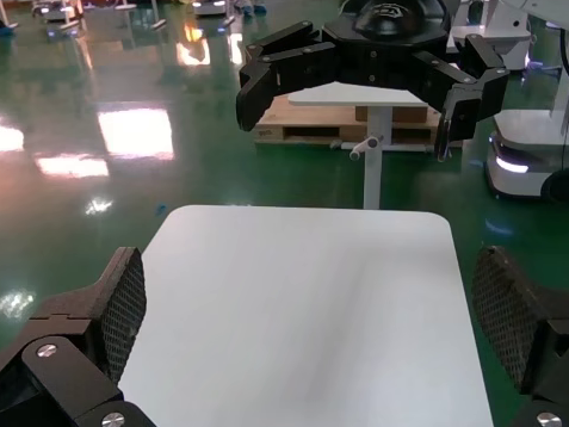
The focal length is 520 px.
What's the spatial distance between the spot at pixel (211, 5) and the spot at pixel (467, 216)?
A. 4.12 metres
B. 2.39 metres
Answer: A
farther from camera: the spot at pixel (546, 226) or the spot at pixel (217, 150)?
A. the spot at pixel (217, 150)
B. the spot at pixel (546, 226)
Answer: A
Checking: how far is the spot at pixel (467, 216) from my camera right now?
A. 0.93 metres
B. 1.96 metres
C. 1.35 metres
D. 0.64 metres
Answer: B
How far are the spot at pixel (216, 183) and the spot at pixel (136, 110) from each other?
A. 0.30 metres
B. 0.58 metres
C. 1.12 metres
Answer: C
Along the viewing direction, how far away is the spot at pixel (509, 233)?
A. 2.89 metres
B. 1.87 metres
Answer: B
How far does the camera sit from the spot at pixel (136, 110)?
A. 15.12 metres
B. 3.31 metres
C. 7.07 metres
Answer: B
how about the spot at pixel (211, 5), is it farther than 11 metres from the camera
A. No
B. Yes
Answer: A
